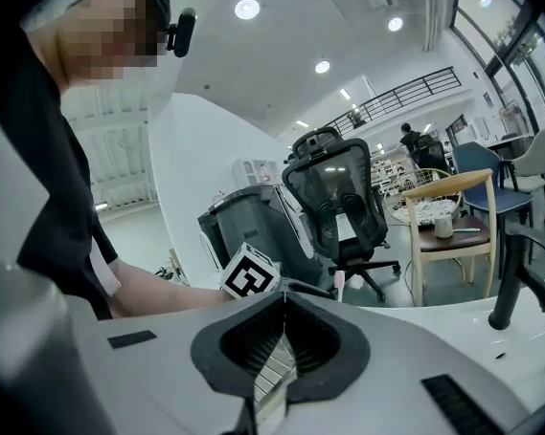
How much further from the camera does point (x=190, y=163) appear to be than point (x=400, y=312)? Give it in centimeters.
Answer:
178.4 cm.
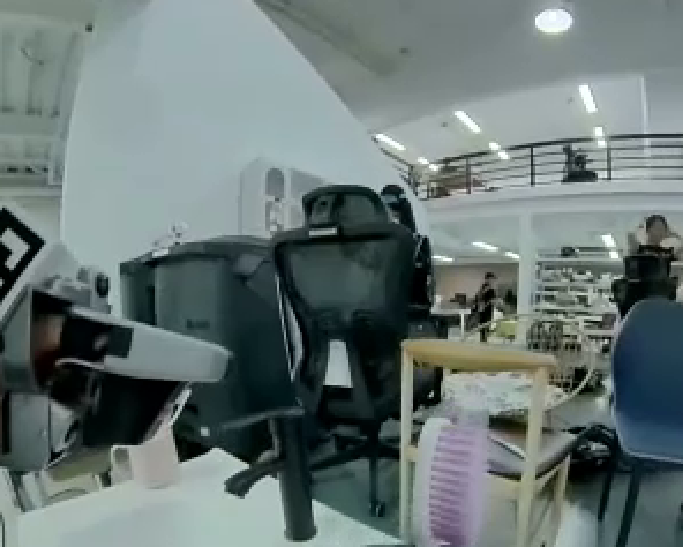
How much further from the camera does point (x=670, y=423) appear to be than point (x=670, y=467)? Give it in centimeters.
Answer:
19.3 cm.
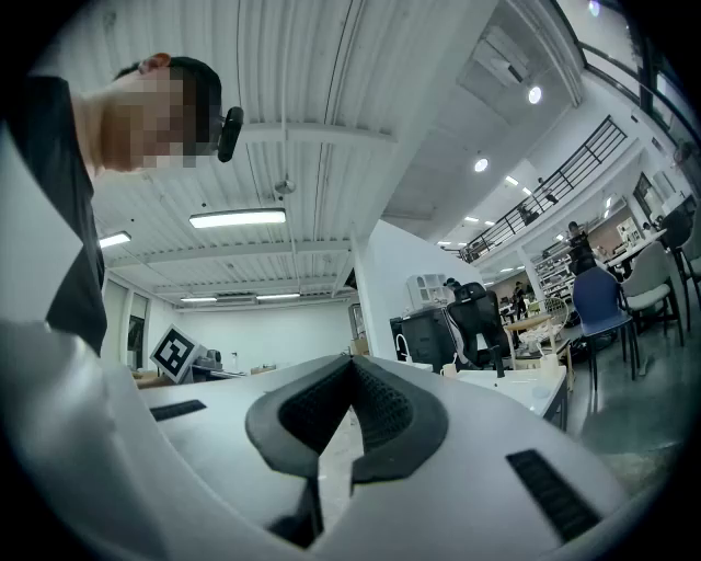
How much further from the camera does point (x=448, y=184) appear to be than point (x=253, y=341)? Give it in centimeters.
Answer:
114.7 cm.
